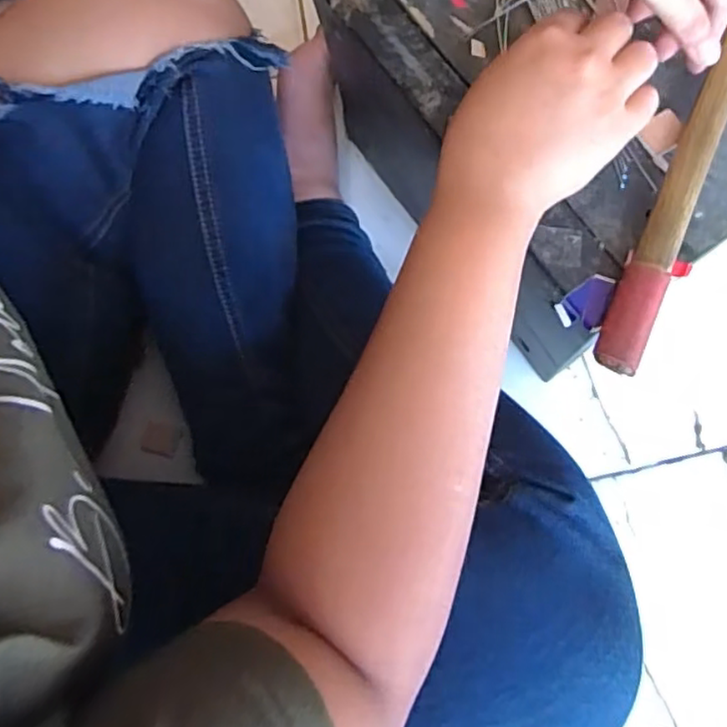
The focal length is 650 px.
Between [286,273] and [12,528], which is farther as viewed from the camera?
[286,273]

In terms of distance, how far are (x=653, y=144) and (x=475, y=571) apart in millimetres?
233

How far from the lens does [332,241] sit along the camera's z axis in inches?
19.27

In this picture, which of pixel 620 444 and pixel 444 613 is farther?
pixel 620 444

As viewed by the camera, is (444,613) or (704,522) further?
(704,522)

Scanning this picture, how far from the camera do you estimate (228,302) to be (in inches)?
16.93

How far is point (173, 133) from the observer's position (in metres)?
0.396

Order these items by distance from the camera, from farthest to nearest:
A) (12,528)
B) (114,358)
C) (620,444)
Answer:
(620,444)
(114,358)
(12,528)

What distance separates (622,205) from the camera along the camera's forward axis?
32.0cm

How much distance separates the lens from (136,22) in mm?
384

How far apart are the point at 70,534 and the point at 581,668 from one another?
0.213 meters

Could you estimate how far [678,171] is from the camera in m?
0.301

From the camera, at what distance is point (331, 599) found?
0.862ft

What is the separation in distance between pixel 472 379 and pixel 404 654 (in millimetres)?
101

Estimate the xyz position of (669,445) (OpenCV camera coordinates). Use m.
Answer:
(0.238, 0.061, 0.494)

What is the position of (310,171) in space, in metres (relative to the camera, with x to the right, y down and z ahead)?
(-0.041, -0.156, 0.512)

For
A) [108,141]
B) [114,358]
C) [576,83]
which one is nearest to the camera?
[576,83]

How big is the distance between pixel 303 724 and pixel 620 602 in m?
0.165

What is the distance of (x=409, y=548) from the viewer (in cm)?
26.1

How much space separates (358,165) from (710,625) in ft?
1.476

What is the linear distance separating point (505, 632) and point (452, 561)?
56 mm

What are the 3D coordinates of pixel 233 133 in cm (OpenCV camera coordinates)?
(-8.1, -14.9, 40.9)

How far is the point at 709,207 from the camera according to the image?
31.2cm
